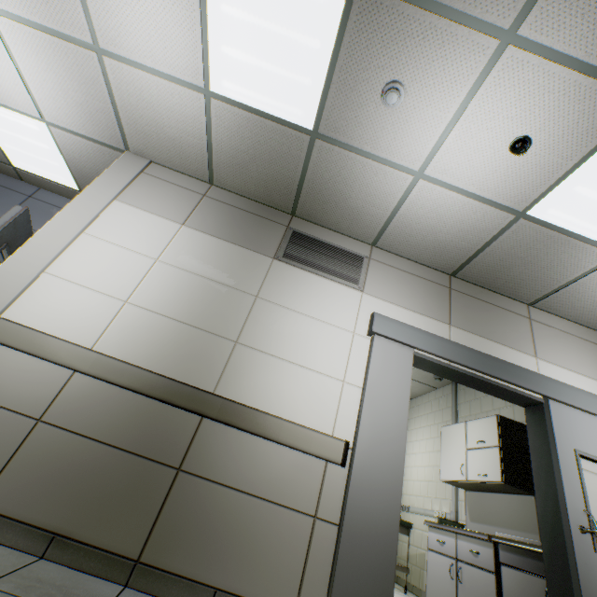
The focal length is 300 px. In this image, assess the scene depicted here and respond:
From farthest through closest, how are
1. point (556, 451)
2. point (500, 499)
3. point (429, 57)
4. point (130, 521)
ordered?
point (500, 499)
point (556, 451)
point (429, 57)
point (130, 521)

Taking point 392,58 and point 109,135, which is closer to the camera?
point 392,58

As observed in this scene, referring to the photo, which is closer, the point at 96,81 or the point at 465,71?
the point at 465,71

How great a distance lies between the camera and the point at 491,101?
6.90 ft

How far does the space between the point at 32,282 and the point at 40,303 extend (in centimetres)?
22

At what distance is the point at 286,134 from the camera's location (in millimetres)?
2719

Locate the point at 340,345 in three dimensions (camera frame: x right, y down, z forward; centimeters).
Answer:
(39, 44, 279)

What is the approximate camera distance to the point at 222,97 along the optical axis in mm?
2627

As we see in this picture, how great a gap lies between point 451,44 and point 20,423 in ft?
12.4

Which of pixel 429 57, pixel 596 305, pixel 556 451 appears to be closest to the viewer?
pixel 429 57

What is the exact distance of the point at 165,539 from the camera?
1862 mm

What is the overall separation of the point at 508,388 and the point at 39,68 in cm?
550

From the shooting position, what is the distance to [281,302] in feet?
9.46

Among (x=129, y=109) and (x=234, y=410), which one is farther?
(x=129, y=109)

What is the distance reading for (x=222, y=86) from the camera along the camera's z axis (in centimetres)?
254

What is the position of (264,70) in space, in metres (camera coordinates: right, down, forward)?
(-0.27, -1.80, 2.35)

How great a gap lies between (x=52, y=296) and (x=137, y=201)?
125 cm

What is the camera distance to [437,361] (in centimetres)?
288

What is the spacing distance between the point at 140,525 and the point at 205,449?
0.54 metres

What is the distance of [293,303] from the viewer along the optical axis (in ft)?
9.54

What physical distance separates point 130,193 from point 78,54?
3.91 feet

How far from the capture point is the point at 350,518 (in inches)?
80.7

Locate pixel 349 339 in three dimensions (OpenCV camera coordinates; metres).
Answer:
(0.48, 0.39, 2.84)
